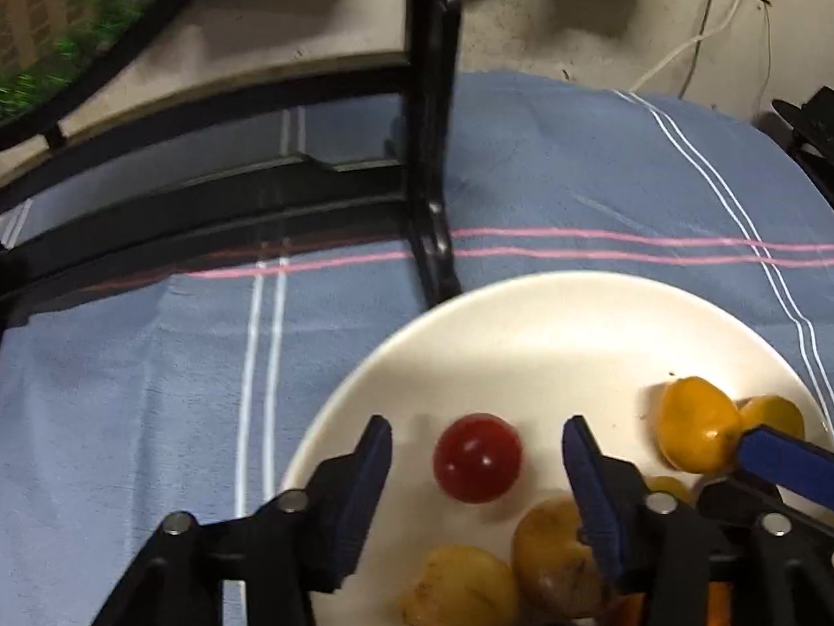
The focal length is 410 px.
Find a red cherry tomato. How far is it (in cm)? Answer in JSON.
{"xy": [477, 457], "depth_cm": 12.9}
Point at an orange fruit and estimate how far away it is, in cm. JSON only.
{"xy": [695, 423], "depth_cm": 14.0}
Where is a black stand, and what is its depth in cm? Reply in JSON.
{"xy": [436, 130], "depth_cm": 14.8}
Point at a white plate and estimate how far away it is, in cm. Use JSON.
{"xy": [542, 329], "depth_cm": 16.9}
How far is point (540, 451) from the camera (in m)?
0.158
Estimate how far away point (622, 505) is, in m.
0.078
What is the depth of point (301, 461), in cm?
11.9
